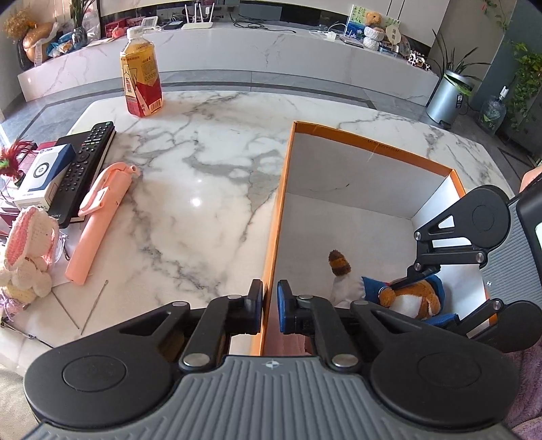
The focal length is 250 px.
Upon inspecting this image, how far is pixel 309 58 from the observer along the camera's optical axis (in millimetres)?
1409

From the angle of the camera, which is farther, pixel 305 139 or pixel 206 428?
pixel 305 139

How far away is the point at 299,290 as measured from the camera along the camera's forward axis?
0.27 meters

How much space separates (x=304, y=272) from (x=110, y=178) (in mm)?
277

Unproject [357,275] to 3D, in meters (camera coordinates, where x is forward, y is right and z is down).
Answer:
(0.288, 0.103, 0.060)

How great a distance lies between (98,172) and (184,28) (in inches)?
58.07

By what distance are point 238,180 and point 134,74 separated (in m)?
0.28

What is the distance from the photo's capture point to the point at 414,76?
1.46 m

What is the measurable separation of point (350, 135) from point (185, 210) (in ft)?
0.72

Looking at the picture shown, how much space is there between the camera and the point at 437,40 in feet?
4.29

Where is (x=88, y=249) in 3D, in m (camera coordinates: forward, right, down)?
(0.242, -0.217, 0.028)

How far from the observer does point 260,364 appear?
0.06 m

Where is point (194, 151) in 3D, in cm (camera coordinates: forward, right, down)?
(37.7, -12.3, -11.9)

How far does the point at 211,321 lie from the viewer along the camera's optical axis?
0.08 metres

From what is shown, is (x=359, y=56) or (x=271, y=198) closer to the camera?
(x=271, y=198)

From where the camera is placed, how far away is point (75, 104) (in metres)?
1.16

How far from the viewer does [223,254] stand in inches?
11.31

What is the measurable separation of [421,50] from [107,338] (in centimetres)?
243.7

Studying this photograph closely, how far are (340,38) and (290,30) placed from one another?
361 mm

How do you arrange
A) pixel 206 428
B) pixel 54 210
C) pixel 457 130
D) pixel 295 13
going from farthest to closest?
1. pixel 457 130
2. pixel 295 13
3. pixel 54 210
4. pixel 206 428

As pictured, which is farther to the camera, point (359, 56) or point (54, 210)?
point (359, 56)

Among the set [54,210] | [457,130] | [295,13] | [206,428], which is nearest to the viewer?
[206,428]

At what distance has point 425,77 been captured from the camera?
4.733 ft
